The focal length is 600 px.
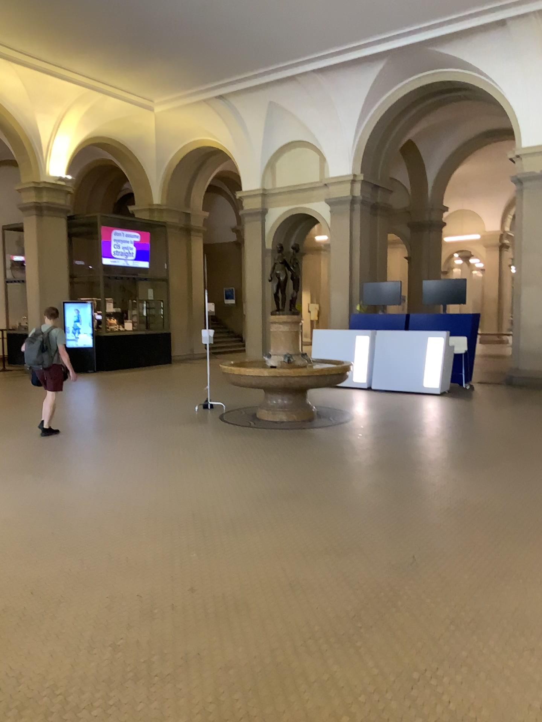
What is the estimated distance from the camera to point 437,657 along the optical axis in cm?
270

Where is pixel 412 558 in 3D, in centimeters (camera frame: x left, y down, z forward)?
(-89, 128, 374)

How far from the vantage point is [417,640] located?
2842 mm

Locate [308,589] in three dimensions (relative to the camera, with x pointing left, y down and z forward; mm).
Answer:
(-212, 1325, 3357)

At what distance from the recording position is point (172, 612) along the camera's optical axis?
123 inches

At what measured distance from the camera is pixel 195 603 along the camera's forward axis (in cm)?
320

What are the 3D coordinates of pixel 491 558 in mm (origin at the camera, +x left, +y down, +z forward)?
(-1371, 1273, 3713)

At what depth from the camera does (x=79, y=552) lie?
12.6 feet

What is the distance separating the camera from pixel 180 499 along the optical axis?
4836mm

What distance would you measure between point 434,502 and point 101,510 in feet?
8.48

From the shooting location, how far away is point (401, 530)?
419 cm

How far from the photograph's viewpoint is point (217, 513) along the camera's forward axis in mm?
4543

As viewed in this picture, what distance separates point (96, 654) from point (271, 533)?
1.64 m

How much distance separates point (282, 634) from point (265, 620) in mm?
157

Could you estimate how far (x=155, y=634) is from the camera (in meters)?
2.90
